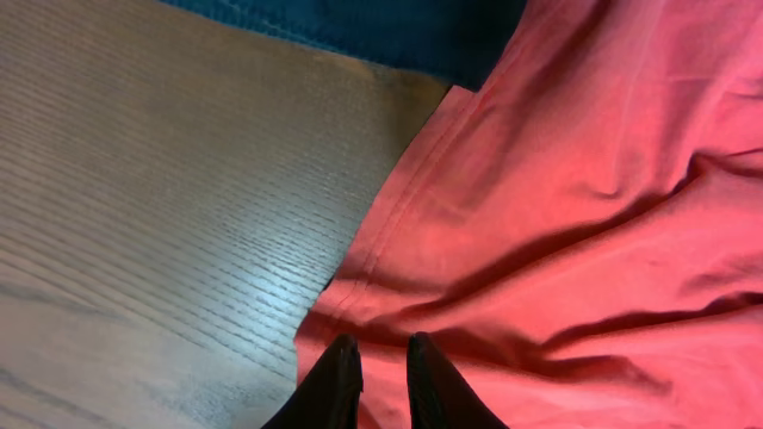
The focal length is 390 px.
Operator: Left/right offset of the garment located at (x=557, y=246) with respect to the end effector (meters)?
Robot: right by 0.100
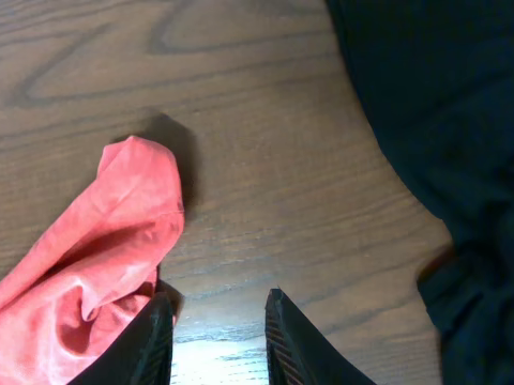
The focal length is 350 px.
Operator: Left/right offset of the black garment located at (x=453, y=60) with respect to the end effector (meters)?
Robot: right by 0.162
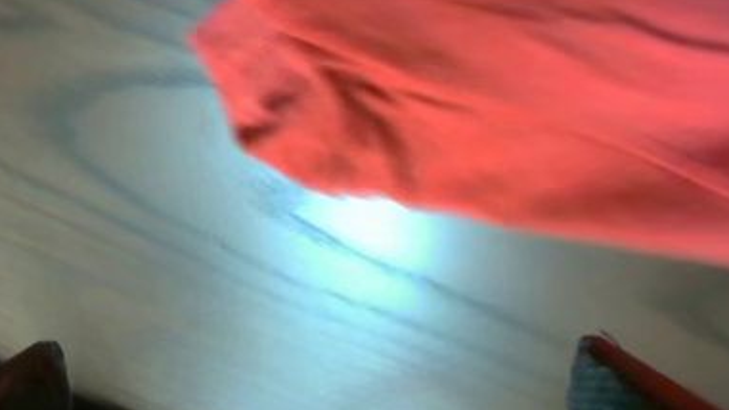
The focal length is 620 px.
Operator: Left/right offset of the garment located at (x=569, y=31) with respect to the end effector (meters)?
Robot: right by 0.070
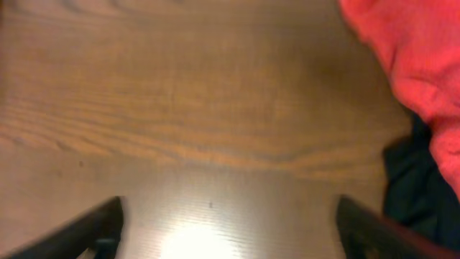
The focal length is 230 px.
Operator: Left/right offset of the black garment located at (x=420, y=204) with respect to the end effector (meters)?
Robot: right by 0.204
